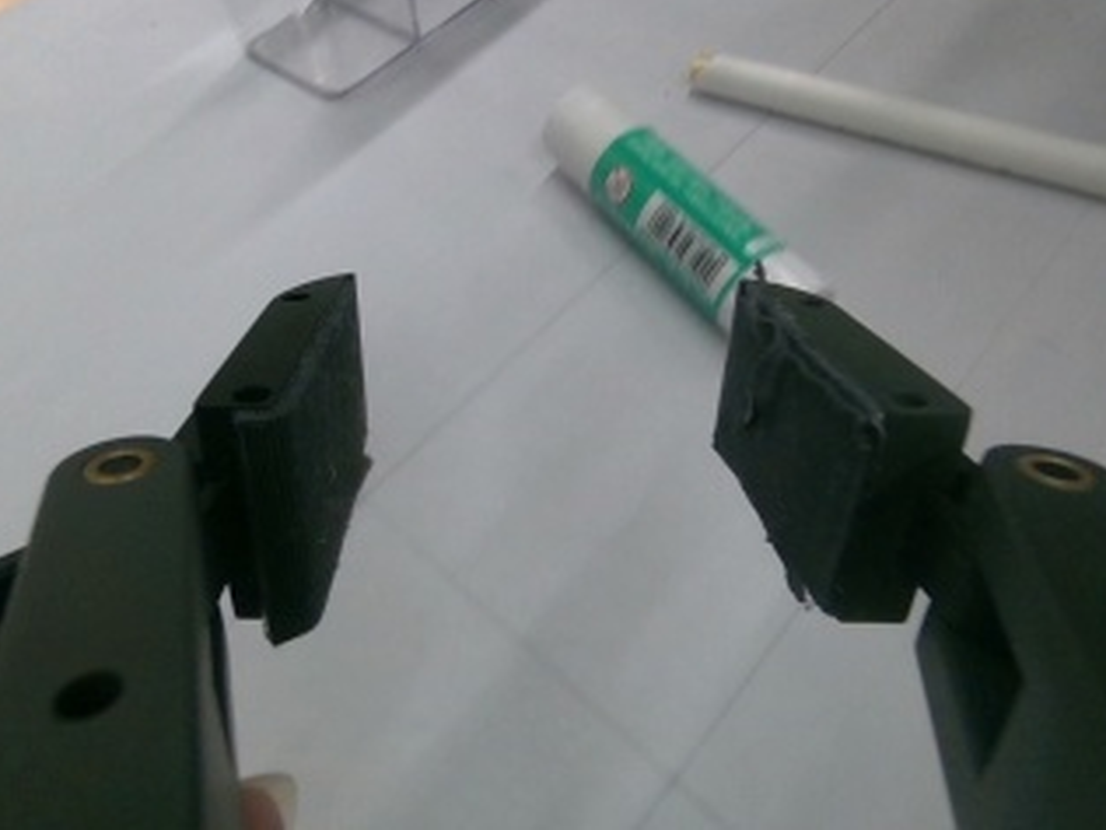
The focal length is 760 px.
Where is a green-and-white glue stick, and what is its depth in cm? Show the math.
Position in the image: (708, 243)
Edge pixels: (644, 253), (710, 180)
Span in the image = √((710 − 644)² + (253 − 180)²) = 98 px
Actual span ≈ 2.5 cm
Distance from the camera = focal length × actual span ÷ span in the image = 760 × 2.5 ÷ 98 = 19.4 cm
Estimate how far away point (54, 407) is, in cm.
20.9
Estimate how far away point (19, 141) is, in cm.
27.6
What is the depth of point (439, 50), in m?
0.280
